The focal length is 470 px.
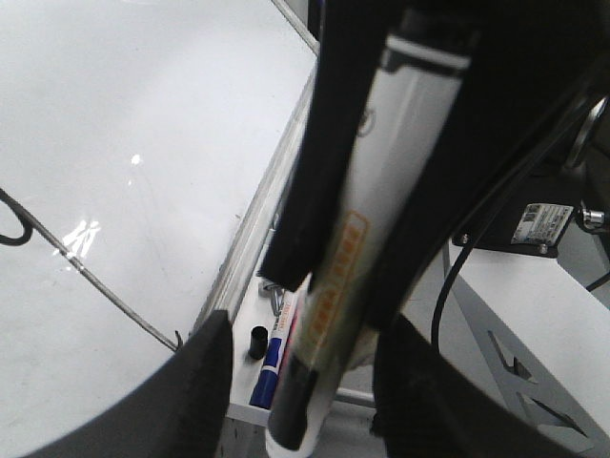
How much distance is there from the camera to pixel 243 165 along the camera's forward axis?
1.134 ft

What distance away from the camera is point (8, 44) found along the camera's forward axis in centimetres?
22.8

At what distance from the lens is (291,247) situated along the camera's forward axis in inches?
4.06

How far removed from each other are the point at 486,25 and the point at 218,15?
341mm

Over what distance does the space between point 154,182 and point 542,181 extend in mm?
307

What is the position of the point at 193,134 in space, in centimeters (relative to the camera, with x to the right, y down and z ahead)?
(-7.5, -5.1, 31.5)

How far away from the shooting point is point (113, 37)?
0.934ft

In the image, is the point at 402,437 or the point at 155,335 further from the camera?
the point at 155,335

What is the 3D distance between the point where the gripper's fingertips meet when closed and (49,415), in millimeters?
126

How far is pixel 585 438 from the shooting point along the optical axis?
429 millimetres

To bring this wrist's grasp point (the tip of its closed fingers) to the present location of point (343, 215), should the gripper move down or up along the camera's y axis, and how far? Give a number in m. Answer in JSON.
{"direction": "up", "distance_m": 0.032}

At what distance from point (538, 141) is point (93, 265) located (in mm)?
197

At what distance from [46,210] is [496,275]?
0.374m

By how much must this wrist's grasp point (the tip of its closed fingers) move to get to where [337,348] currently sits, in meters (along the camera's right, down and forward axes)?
(0.008, 0.000, -0.006)

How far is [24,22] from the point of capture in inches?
9.41

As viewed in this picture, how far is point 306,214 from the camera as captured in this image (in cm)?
10.0

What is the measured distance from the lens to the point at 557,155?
37.5 centimetres

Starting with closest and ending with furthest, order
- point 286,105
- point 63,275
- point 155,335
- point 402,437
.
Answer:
point 402,437, point 63,275, point 155,335, point 286,105

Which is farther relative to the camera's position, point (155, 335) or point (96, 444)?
point (155, 335)

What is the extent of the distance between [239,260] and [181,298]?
5.1 centimetres

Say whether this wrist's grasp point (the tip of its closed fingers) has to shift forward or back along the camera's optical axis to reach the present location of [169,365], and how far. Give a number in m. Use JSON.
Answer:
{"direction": "back", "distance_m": 0.032}

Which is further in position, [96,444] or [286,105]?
[286,105]

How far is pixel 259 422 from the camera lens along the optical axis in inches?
15.28

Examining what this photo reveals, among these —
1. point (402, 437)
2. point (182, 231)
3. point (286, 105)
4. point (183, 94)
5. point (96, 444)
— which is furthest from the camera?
point (286, 105)

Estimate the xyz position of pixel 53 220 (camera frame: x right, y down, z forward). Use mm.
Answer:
(-114, 5, 215)

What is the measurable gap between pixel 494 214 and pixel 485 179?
29.3cm

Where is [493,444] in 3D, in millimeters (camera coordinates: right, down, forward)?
(26, 33, 66)
